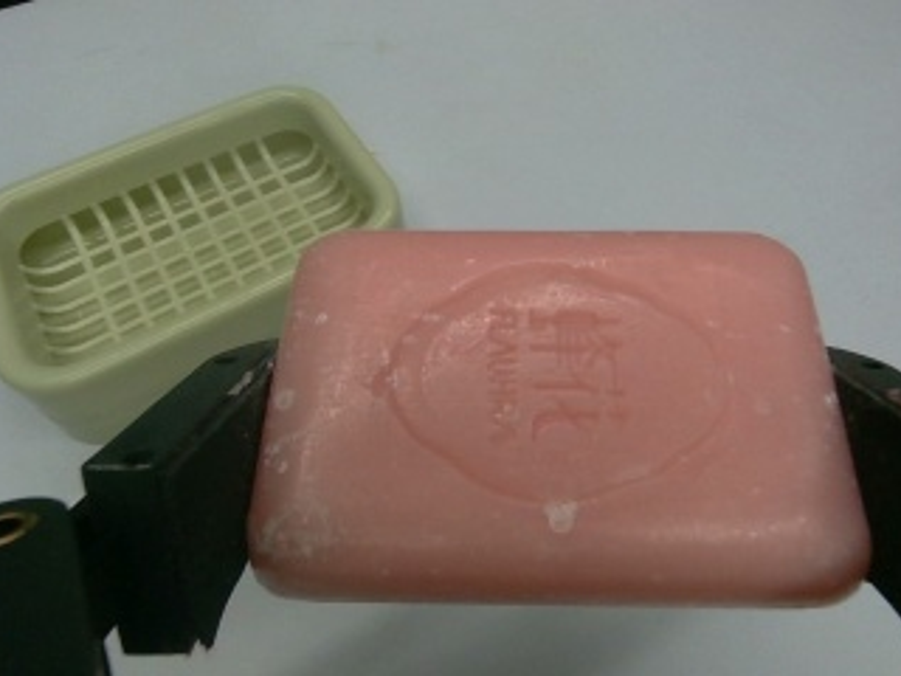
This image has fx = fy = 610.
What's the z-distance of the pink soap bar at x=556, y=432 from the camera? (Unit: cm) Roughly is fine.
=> Somewhere near 7 centimetres.
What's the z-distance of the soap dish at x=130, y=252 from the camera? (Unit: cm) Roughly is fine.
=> Somewhere near 21 centimetres.
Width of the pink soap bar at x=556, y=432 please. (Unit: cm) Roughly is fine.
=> Best guess: 5 centimetres.
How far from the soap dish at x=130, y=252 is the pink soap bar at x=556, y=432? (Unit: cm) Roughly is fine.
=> Roughly 19 centimetres in a straight line.
